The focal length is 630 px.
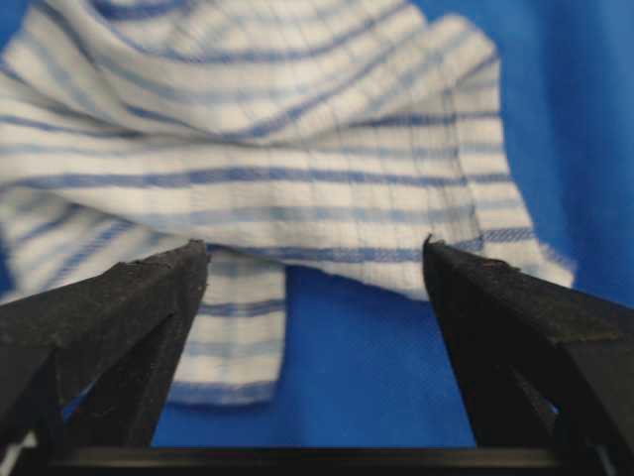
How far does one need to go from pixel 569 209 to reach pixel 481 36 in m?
0.08

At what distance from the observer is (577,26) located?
10.23 inches

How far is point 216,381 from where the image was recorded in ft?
0.70

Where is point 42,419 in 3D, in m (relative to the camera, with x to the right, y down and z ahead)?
(-0.038, 0.027, 0.089)

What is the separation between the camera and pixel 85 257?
0.21 meters

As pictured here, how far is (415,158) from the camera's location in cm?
24.0

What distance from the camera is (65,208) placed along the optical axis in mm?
212

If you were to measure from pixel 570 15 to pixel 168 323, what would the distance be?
21.6 centimetres

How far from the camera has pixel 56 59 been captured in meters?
0.23

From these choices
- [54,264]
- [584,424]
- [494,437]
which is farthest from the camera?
[54,264]

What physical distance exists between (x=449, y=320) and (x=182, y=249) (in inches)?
2.57

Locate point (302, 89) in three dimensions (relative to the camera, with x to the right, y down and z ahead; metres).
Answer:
(-0.001, -0.053, 0.235)

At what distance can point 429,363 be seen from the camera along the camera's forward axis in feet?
0.71

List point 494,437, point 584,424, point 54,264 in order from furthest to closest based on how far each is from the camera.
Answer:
1. point 54,264
2. point 494,437
3. point 584,424

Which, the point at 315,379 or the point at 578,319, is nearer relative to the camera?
the point at 578,319

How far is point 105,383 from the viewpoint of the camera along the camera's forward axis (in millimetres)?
132

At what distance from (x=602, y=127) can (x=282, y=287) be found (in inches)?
5.58

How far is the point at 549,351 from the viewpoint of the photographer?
3.60 inches

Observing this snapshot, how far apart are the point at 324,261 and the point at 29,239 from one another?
0.320 ft

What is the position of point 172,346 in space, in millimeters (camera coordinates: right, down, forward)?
(-30, 26, 142)

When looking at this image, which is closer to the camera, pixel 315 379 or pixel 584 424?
pixel 584 424

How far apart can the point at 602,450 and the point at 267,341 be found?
0.14 metres

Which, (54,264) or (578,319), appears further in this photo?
(54,264)
